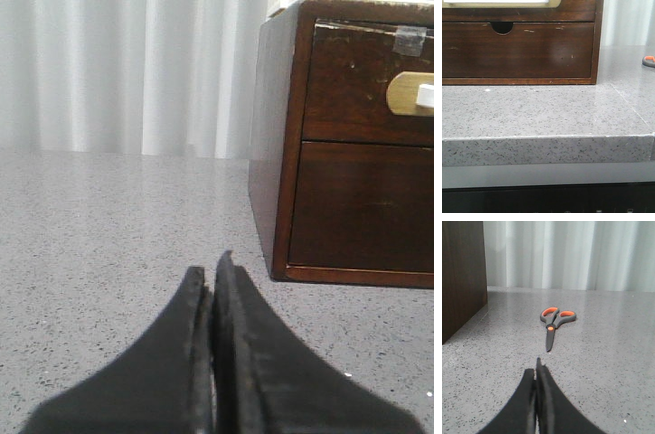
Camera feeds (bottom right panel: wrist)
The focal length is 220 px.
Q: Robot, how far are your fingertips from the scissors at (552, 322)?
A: ~0.340 metres
